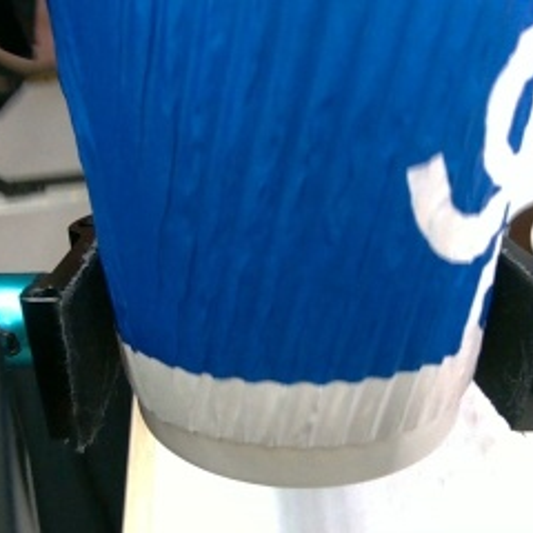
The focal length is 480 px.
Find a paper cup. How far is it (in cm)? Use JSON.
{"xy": [298, 127], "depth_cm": 5.4}
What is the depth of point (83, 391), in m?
0.084
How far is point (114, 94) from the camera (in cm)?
5.6
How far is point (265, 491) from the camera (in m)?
0.200
